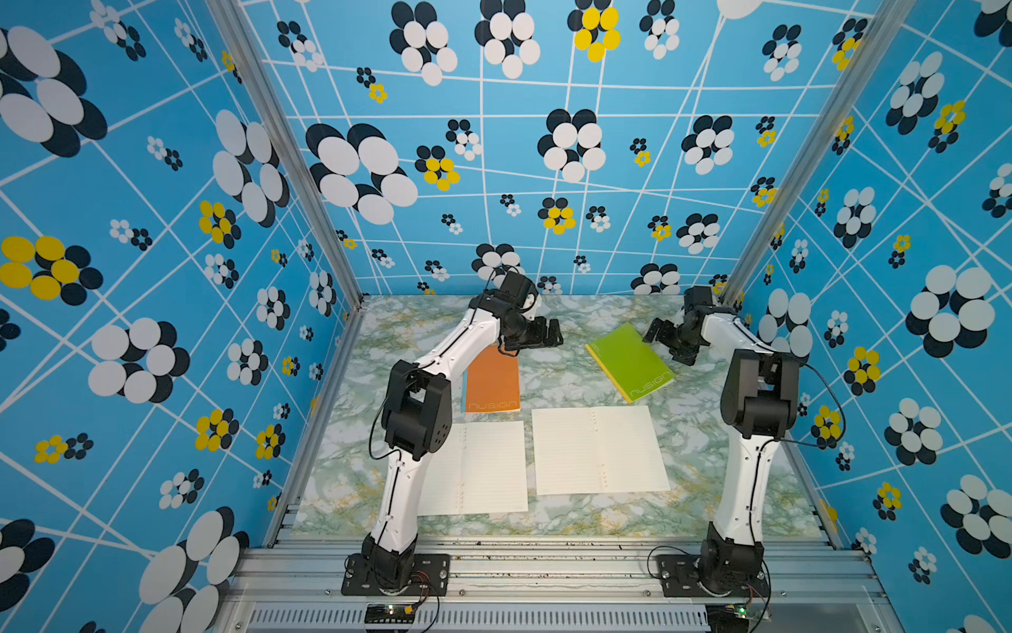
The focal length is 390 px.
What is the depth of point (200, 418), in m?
0.68
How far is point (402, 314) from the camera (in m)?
1.20
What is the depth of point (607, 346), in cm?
110.8
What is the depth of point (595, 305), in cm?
121.2
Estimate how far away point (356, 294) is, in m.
1.23
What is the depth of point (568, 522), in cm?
81.7
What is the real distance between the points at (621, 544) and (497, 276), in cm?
79.0
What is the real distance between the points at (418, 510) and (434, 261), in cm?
72.7
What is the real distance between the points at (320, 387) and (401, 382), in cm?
64.0
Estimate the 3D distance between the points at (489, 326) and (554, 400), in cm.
39.6
